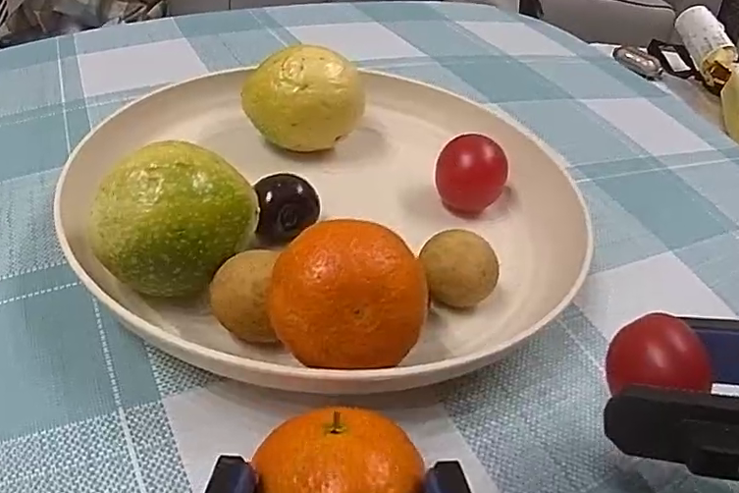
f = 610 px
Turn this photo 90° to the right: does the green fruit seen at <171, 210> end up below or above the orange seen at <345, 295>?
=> above
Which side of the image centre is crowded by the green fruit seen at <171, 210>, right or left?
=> left
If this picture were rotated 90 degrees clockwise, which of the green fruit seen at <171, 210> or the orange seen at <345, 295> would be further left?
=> the orange
